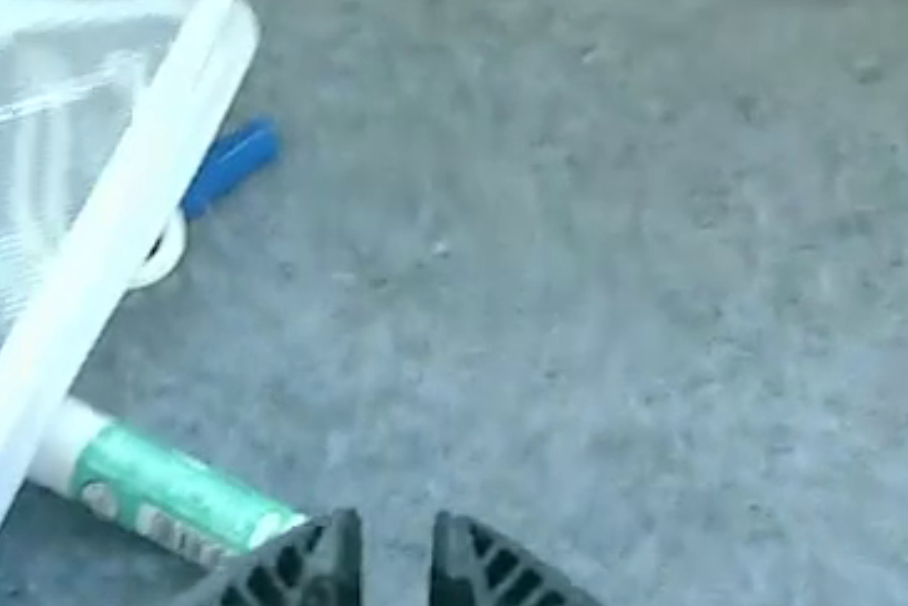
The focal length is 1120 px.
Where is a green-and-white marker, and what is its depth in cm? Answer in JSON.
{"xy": [138, 482], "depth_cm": 24.2}
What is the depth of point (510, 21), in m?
0.35
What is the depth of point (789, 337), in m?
0.30
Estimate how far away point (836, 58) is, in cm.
35.9
